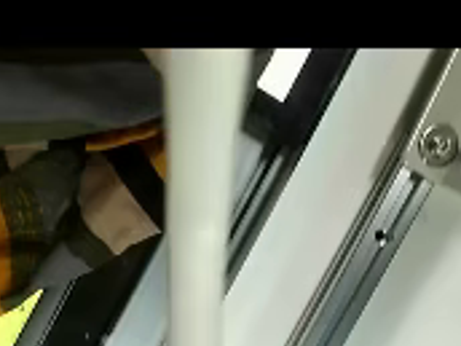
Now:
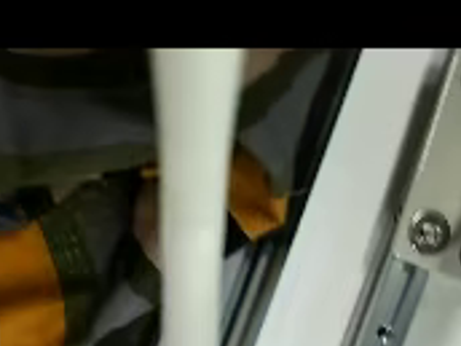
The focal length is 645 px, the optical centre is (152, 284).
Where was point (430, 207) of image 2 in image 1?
[443, 122]
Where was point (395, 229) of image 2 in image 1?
[406, 141]
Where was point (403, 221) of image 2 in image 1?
[415, 135]
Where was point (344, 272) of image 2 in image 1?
[354, 176]
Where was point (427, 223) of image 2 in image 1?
[438, 136]
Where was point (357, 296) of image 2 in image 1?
[364, 201]
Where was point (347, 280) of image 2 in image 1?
[356, 184]
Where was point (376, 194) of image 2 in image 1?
[393, 105]
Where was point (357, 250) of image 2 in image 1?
[369, 157]
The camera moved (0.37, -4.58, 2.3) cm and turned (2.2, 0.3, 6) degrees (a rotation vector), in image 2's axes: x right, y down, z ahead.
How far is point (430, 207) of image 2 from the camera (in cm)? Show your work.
In image 1: (443, 122)
Lens distortion: small
With the camera's turn undone = (443, 122) rotated by (-2.2, -0.3, -6) degrees = (419, 120)
Parallax in y = 120 − 207 = -87 px
Pixels from centre = 120 − 284 = -164 px
Depth = (focal length × move down − pixels from centre × move ahead) / parallax = (645 × (-4.58) − (-164) × 2.3) / (-87) = (-2954.1 − (-377.2)) / (-87) = -2576.9 / (-87) = 29.6 cm
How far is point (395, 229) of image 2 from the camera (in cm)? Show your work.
In image 1: (406, 141)
Lens distortion: small
With the camera's turn undone = (406, 141) rotated by (-2.2, -0.3, -6) degrees = (385, 142)
Parallax in y = 142 − 229 = -87 px
Pixels from centre = 142 − 284 = -142 px
Depth = (focal length × move down − pixels from centre × move ahead) / parallax = (645 × (-4.58) − (-142) × 2.3) / (-87) = (-2954.1 − (-326.6)) / (-87) = -2627.5 / (-87) = 30.2 cm
